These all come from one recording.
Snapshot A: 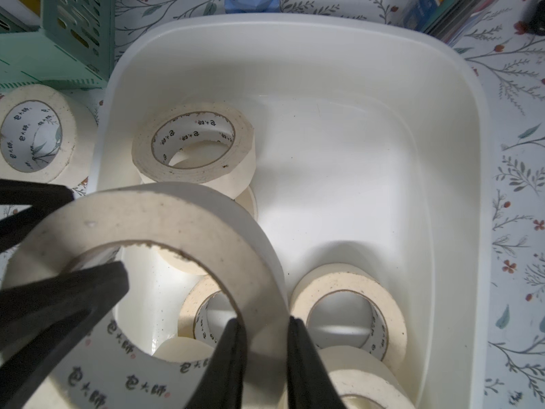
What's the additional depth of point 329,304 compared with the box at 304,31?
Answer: about 5.2 cm
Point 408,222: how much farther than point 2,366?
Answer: about 19.9 cm
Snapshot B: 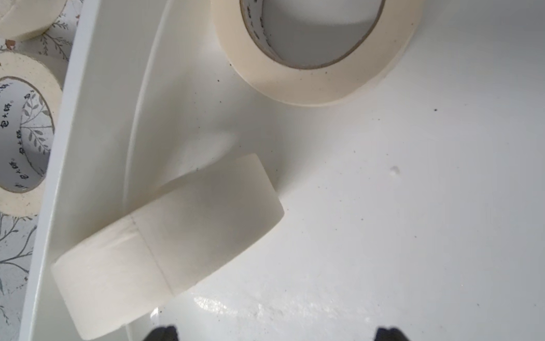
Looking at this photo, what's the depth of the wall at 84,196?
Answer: about 21.2 cm
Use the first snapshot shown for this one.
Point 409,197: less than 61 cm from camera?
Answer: yes
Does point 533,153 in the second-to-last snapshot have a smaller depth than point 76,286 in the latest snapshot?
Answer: no
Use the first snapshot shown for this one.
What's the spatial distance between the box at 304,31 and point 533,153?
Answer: about 29.7 cm
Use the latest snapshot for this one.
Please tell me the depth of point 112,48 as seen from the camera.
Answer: about 19.4 cm
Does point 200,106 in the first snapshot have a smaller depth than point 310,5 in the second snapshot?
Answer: no
